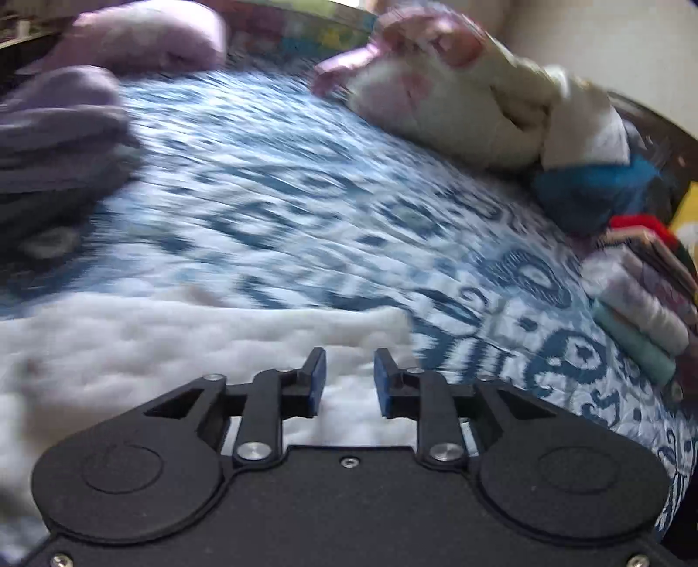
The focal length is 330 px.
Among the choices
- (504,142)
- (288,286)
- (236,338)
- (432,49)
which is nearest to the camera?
(236,338)

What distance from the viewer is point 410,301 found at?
297 millimetres

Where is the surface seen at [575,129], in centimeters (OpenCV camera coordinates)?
(65.4, -44.2, 70.3)

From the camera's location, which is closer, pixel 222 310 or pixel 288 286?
pixel 222 310

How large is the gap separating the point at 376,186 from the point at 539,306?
0.286 m

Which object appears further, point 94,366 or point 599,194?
point 599,194

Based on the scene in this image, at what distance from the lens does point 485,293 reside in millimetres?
351

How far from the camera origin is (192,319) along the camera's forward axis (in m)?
0.174

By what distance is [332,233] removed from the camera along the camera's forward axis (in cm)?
33.6

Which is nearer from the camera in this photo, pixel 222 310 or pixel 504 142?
pixel 222 310

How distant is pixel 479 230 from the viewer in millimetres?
486

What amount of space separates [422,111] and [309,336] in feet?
2.408

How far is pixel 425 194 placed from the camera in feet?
1.676

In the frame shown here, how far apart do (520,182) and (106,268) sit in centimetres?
101.7

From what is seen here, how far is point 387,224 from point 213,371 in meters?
0.283

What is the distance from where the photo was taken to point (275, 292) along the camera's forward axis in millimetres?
250

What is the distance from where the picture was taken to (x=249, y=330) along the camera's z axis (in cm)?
19.1

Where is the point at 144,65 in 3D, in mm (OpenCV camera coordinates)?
(-642, -672, 687)

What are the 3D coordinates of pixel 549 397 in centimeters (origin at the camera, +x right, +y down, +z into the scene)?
(18.9, 11.1, 25.4)

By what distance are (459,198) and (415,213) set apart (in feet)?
0.559

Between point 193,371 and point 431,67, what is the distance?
819 mm

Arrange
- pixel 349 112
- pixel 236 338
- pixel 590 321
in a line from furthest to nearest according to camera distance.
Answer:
pixel 349 112
pixel 590 321
pixel 236 338

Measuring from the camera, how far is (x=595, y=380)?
295 mm
